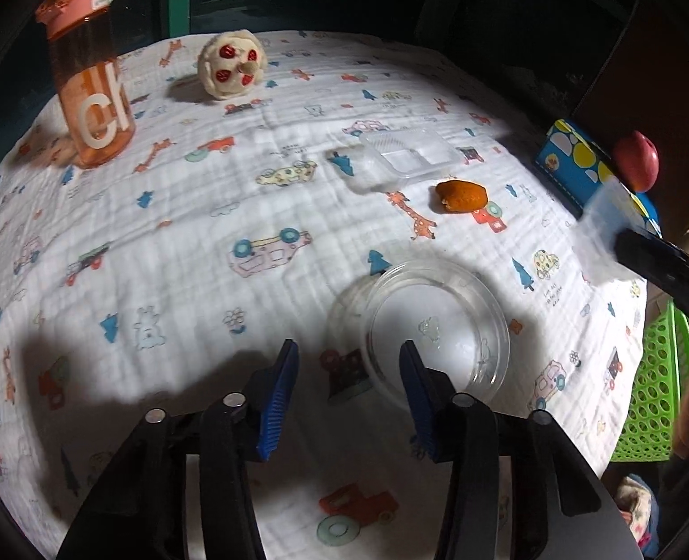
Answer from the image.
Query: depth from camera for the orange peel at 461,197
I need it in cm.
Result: 20.3
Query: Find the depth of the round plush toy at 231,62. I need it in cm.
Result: 20.4
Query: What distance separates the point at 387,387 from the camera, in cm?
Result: 14.0
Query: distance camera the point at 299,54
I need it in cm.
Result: 35.5
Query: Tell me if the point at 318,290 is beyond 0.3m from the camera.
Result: no
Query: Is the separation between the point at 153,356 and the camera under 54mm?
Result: no
